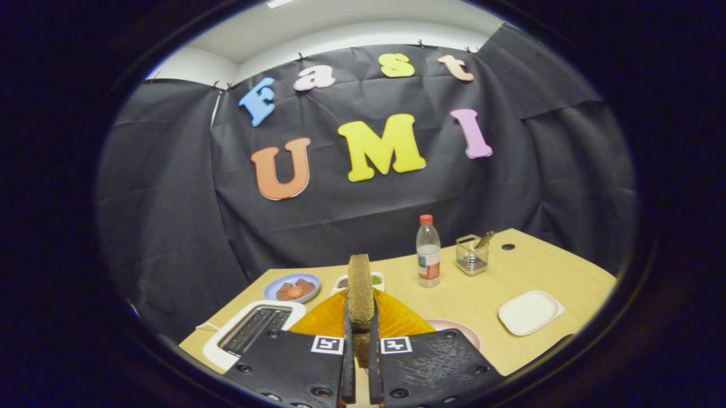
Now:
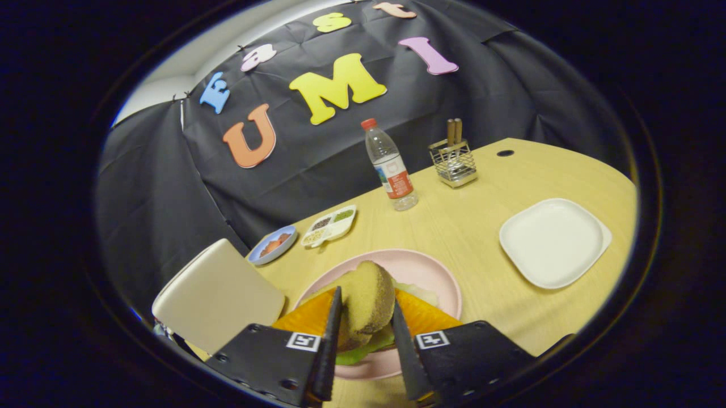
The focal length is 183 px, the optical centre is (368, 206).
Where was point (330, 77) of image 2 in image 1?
[379, 135]
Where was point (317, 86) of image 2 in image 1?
[365, 140]
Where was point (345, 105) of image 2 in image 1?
[384, 170]
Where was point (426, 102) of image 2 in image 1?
[455, 183]
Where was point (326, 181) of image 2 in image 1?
[346, 237]
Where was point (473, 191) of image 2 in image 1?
[481, 279]
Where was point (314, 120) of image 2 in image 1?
[352, 176]
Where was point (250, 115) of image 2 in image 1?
[289, 145]
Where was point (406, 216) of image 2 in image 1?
[431, 293]
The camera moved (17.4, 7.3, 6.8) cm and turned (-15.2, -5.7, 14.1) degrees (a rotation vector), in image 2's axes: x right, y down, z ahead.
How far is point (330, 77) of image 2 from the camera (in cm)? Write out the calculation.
Same point in image 1: (379, 135)
Lens distortion: too large to triangulate
Depth by eye ≈ 58.6 cm
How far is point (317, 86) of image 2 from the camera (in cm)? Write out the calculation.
Same point in image 1: (365, 140)
Lens distortion: too large to triangulate
Depth by eye ≈ 60.6 cm
